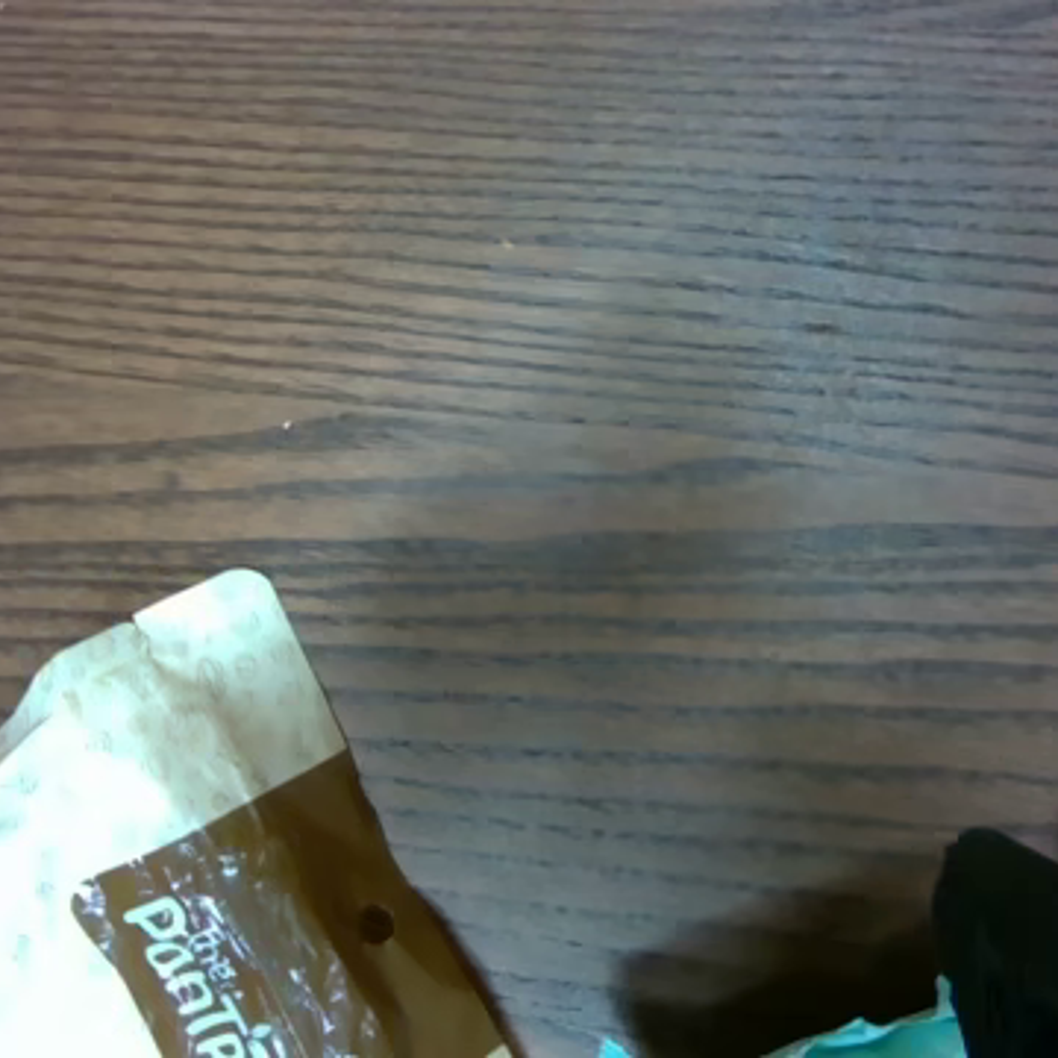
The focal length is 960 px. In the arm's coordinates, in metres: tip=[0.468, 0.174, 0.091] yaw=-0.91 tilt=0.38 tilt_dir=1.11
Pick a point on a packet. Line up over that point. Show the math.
Packet: pixel (204, 924)
Going straight down, the gripper lands at: (562, 662)
Offset right in the picture ≈ -0.066 m
Offset up in the picture ≈ -0.050 m
Picture right, in the arm's axes = (cos(yaw), sin(yaw)) = (cos(-0.91), sin(-0.91)) = (0.614, -0.790)
Picture up, in the arm's axes = (-sin(yaw), cos(yaw)) = (0.790, 0.614)
Move = offset right × picture right + offset up × picture up = -0.066 × (0.614, -0.790) + (-0.050) × (0.790, 0.614) = (-0.080, 0.021) m
New position = tip + move = (0.468, 0.174) + (-0.080, 0.021) = (0.388, 0.195) m
Distance to move = √((-0.080)² + 0.021²) = 0.083 m
Already lined up (within 0.02 m)? 0.083 ≥ 0.02, so no
